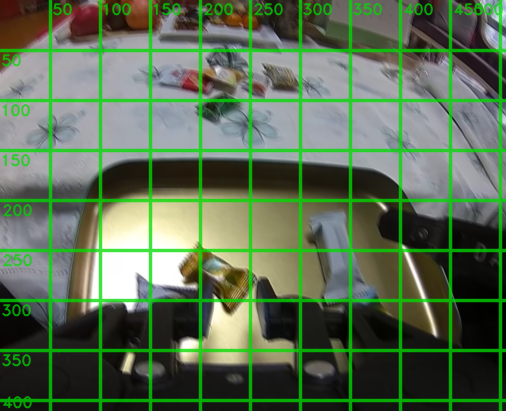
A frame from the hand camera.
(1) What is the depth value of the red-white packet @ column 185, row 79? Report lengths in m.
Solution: approximately 0.387 metres
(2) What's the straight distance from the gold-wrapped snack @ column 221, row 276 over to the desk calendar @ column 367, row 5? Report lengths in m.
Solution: approximately 0.728 metres
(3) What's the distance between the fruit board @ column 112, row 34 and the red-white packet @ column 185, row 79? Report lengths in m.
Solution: approximately 0.290 metres
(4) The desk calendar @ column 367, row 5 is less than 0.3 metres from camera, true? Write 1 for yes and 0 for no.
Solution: 0
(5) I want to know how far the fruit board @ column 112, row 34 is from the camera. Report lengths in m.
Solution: approximately 0.485 metres
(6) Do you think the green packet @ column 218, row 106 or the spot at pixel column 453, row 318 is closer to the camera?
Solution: the spot at pixel column 453, row 318
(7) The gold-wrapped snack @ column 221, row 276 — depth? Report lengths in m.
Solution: approximately 0.206 metres
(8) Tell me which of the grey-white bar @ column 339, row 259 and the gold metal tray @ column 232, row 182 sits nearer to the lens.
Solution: the grey-white bar
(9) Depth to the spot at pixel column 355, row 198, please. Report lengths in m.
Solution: approximately 0.306 metres
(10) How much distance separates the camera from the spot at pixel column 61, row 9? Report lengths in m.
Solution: approximately 1.601 metres
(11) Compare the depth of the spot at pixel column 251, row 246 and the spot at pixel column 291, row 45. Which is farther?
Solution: the spot at pixel column 291, row 45
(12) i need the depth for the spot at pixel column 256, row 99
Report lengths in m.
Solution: approximately 0.404 metres
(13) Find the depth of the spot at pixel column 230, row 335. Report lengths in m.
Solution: approximately 0.197 metres
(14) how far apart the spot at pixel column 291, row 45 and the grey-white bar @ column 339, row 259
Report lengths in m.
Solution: approximately 0.551 metres
